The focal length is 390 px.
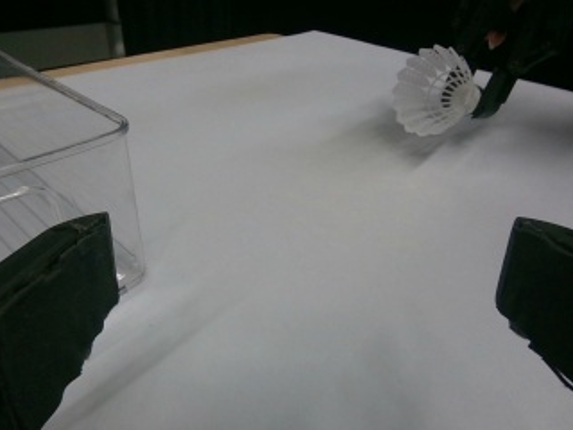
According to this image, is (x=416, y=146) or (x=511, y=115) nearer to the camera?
(x=416, y=146)

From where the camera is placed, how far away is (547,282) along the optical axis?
0.08 meters

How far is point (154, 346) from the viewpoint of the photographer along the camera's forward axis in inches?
6.21

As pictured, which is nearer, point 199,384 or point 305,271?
point 199,384

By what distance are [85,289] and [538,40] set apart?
1.098 ft

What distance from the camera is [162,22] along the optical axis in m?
1.69

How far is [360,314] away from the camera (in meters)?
0.18

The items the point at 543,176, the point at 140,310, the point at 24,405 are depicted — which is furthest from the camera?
the point at 543,176

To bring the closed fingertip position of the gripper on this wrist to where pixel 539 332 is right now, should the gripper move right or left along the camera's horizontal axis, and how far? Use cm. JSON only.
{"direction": "right", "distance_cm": 4.6}

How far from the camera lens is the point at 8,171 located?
0.11 meters

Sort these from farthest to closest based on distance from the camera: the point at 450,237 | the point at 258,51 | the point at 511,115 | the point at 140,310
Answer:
1. the point at 258,51
2. the point at 511,115
3. the point at 450,237
4. the point at 140,310

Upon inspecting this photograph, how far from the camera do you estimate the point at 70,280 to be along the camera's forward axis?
0.229 feet

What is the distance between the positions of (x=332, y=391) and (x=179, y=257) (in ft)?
0.33

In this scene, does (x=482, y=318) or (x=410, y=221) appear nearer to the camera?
(x=482, y=318)

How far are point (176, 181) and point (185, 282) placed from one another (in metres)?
0.09

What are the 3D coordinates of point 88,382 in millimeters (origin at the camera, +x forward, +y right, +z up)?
(142, -74, -63)

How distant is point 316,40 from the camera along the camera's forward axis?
0.64 m

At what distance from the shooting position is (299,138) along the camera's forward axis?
1.092 ft

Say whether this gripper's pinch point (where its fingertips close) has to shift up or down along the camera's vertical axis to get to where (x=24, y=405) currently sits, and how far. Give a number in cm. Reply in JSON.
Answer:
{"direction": "down", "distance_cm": 2.7}

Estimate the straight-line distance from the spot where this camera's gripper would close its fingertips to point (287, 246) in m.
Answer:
0.11

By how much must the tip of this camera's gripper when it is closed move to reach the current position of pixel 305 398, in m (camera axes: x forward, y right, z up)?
(0.035, 0.002, -0.067)

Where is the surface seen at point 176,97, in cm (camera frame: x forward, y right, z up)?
(38.3, -11.0, 11.7)

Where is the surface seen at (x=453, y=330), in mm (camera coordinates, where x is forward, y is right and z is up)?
(181, 77, -53)

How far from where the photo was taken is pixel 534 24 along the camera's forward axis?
283 mm

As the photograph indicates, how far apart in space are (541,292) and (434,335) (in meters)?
0.11

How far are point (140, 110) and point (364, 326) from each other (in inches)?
11.16

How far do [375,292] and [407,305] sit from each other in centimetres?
1.6
